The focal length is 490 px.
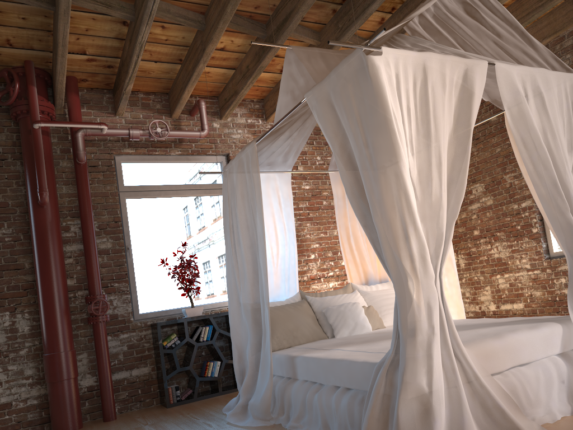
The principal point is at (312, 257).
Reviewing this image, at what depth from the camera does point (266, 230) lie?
4.55m

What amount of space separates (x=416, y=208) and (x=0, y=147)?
168 inches

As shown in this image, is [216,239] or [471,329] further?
[216,239]

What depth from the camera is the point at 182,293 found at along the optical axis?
215 inches

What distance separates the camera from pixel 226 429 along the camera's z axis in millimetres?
3700

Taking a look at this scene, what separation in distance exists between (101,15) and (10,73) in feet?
3.90

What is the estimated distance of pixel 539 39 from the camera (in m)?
5.39

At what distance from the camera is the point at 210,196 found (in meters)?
5.77

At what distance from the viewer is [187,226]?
5.59 m

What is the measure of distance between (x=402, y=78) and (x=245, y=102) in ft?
12.6

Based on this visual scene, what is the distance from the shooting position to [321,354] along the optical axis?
342 cm

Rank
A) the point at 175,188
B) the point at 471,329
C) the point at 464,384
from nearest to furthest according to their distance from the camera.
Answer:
the point at 464,384 < the point at 471,329 < the point at 175,188

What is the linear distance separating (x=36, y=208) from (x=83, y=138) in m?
0.80

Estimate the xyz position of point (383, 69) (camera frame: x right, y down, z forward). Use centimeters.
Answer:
(36, -94, 247)

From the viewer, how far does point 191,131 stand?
525 cm

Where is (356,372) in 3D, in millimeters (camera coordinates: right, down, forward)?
(266, 670, 2882)

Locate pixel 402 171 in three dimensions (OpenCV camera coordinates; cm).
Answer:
(44, -42, 242)

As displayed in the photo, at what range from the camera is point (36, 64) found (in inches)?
181

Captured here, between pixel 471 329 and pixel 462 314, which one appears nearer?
pixel 471 329

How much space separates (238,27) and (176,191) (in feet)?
6.39

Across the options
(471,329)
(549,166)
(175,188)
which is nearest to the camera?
(549,166)

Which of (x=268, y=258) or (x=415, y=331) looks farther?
(x=268, y=258)

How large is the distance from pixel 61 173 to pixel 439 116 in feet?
13.0
